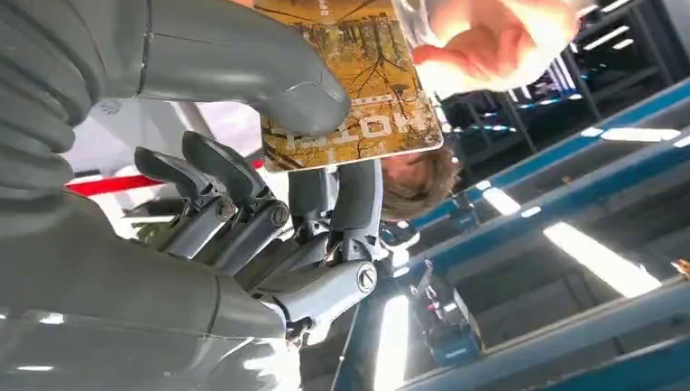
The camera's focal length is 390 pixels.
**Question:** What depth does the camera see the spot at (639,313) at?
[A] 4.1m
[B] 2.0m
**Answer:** [B] 2.0m

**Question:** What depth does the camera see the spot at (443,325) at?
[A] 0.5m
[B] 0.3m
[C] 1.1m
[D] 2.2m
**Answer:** [D] 2.2m

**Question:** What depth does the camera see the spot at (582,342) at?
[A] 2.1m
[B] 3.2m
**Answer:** [A] 2.1m

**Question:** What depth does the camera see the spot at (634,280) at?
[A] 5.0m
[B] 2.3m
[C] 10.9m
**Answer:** [B] 2.3m

